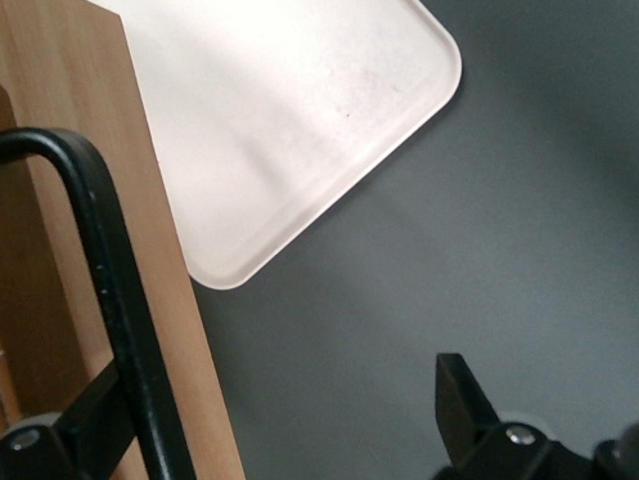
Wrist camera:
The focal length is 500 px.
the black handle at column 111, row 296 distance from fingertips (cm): 5.9
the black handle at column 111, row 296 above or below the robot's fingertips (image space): above
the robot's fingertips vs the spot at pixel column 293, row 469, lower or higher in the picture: higher
